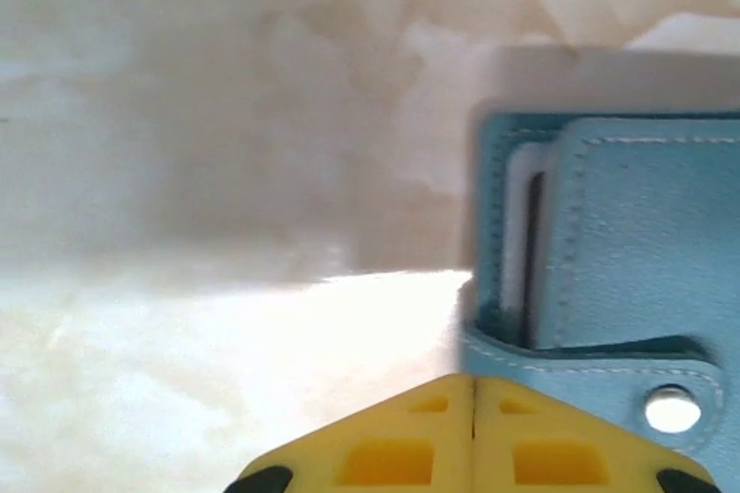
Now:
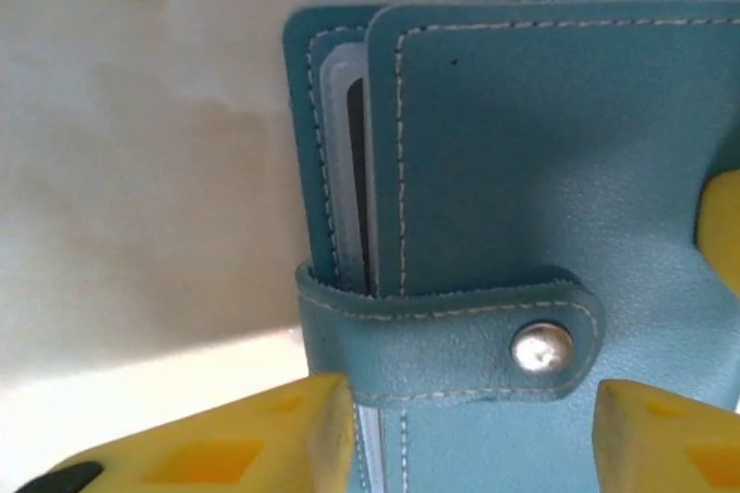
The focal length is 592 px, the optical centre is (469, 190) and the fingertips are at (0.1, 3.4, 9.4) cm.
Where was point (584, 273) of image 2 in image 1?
[712, 348]
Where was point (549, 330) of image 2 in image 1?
[678, 395]
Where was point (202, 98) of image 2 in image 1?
[413, 179]
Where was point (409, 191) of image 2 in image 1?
[573, 267]
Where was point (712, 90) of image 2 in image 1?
out of view
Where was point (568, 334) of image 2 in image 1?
[694, 401]
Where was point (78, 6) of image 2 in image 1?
[338, 110]
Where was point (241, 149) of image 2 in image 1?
[435, 220]
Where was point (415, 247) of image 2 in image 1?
[570, 313]
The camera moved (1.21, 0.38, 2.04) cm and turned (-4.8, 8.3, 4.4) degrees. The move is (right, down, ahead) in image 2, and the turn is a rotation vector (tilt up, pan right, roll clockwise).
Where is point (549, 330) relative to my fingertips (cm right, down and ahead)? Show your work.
In image 1: (678, 395)
Lens distortion: small
Corrected for the turn = (678, 395) rotated by (4.8, -8.3, -4.4) degrees = (594, 322)
Parallax in x = 594 - 549 = 45 px
Pixels from centre = 594 - 469 = 125 px
Depth = (focal length * move right - pixels from centre * move ahead) / parallax = (592 * 1.21 - 125 * 2.04) / 45 = (716.32 - 255) / 45 = 461.32 / 45 = 10.3 cm
Right of the camera = (x - centre x) * depth / focal length = (549 - 469) * 10.3 / 592 = 1.4 cm
Down from the camera = (y - centre y) * depth / focal length = (330 - 190) * 10.3 / 592 = 2.4 cm
Offset = (right, down, depth) - fingertips = (1.4, 2.4, 10.3) - (0.1, 3.4, 9.4) = (1.3, -1.0, 0.9) cm
Between the fingers? maybe
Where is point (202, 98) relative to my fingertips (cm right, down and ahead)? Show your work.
In image 1: (413, 179)
Lens distortion: small
Corrected for the turn = (413, 179) rotated by (4.8, -8.3, -4.4) degrees = (322, 136)
Parallax in x = 322 - 202 = 120 px
Pixels from centre = 322 - 469 = -147 px
Depth = (focal length * move right - pixels from centre * move ahead) / parallax = (592 * 1.21 - (-147) * 2.04) / 120 = (716.32 - (-299.88)) / 120 = 1016.2 / 120 = 8.5 cm
Right of the camera = (x - centre x) * depth / focal length = (202 - 469) * 8.5 / 592 = -3.8 cm
Down from the camera = (y - centre y) * depth / focal length = (98 - 190) * 8.5 / 592 = -1.3 cm
Offset = (right, down, depth) - fingertips = (-3.8, -1.3, 8.5) - (0.1, 3.4, 9.4) = (-3.9, -4.7, -0.9) cm
Between the fingers? no
